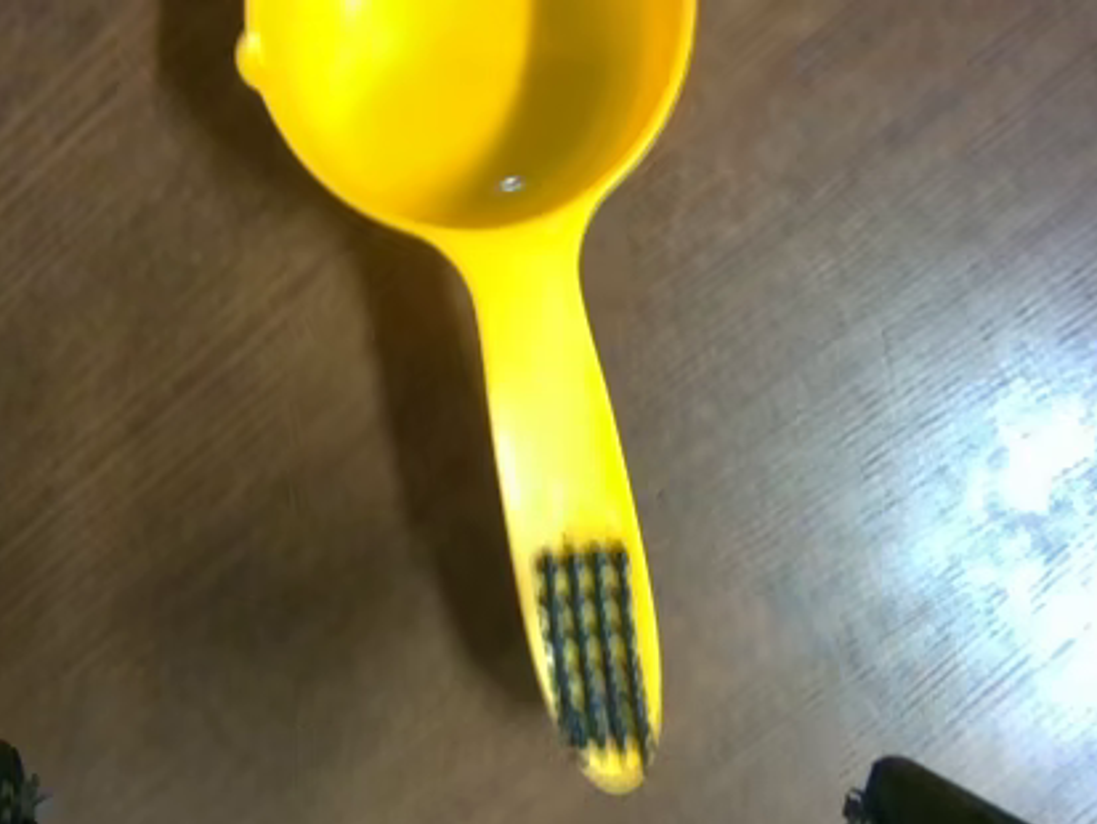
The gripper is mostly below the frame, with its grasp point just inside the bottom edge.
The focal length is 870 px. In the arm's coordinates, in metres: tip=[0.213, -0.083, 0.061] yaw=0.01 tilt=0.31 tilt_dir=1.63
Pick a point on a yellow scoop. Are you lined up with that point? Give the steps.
Yellow scoop: pixel (471, 110)
Where the gripper would land: (457, 611)
Error right in the picture ~ 0.003 m
Error up in the picture ~ 0.093 m
Picture right, in the arm's axes = (cos(yaw), sin(yaw)) = (cos(0.01), sin(0.01)) = (1.000, 0.010)
Picture up, in the arm's axes = (-sin(yaw), cos(yaw)) = (-0.010, 1.000)
Move = error right * picture right + error up * picture up = 0.003 * (1.000, 0.010) + 0.093 * (-0.010, 1.000) = (0.002, 0.093) m
New position = tip + move = (0.213, -0.083) + (0.002, 0.093) = (0.215, 0.010) m
Distance to move = sqrt(0.002**2 + 0.093**2) = 0.093 m
Lined up (within 0.02 m)? 0.093 >= 0.02, so no
